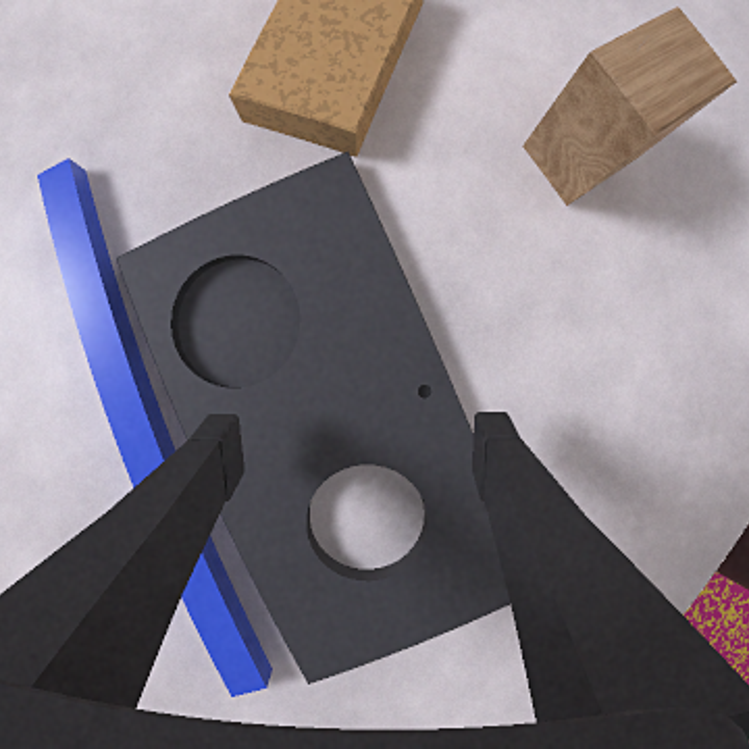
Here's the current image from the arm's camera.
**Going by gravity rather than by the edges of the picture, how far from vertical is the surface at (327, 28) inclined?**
approximately 90 degrees

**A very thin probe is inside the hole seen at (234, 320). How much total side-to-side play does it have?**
approximately 0.043 m

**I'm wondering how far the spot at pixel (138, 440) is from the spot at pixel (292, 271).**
approximately 0.075 m

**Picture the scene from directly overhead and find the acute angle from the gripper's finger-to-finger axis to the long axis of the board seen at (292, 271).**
approximately 67 degrees

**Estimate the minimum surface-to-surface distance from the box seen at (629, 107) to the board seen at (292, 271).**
approximately 0.060 m

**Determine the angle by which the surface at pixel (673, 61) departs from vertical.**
approximately 90 degrees

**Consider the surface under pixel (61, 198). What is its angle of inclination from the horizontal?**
approximately 0 degrees

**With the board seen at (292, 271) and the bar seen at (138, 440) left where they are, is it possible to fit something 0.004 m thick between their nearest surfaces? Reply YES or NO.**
YES

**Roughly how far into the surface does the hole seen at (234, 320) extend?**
approximately 0.008 m

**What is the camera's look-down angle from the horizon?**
approximately 89 degrees

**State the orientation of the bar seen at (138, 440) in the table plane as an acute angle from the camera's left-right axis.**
approximately 69 degrees

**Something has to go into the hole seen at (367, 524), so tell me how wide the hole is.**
approximately 0.039 m

